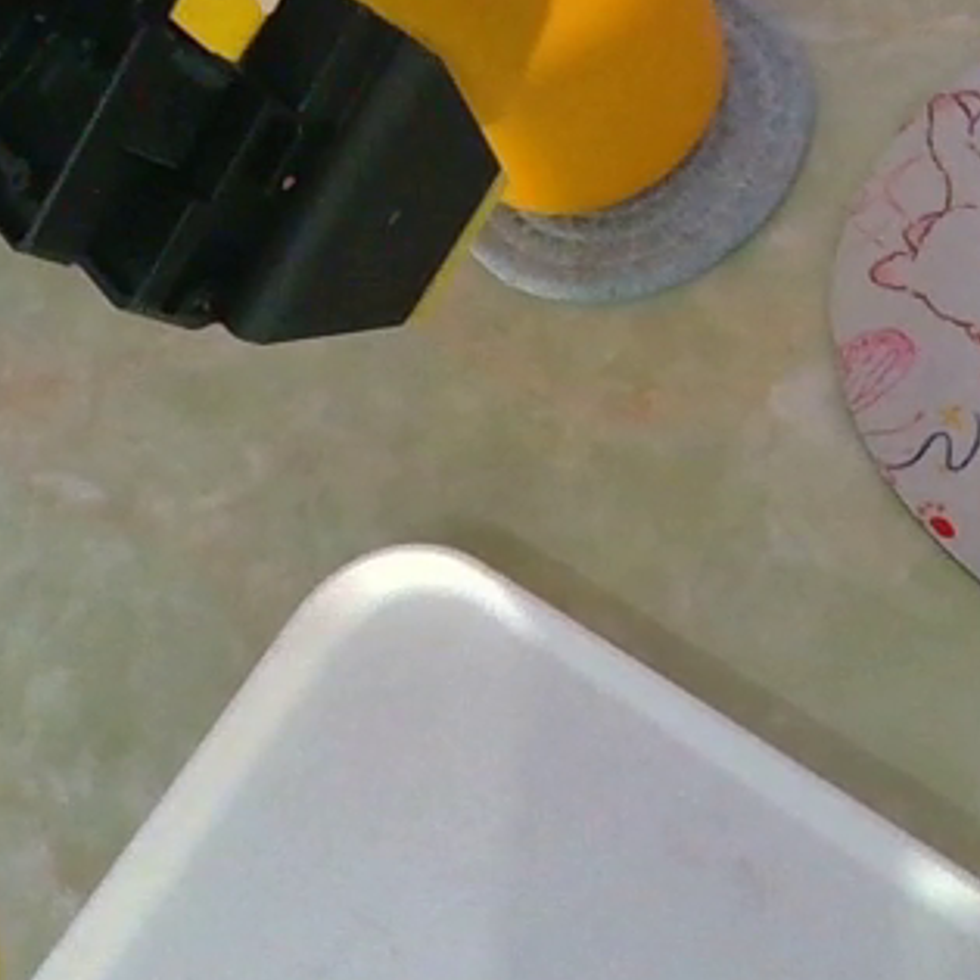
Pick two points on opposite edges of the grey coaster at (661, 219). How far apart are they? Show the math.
Real size: about 9.8 cm
Edge pixels: (550, 298), (800, 51)
Size in the image = sqrt((800 - 550)^2 + (298 - 51)^2) = 351 px
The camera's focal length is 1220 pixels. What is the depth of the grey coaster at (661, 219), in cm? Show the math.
Distance from the camera = focal length * real size / size in the image = 1220 * 9.8 / 351 = 34.1 cm
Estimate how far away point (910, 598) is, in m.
0.264
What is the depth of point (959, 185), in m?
0.301
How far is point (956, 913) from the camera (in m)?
0.231
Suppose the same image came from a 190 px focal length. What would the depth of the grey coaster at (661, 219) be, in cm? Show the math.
Distance from the camera = focal length * real size / size in the image = 190 * 9.8 / 351 = 5.3 cm
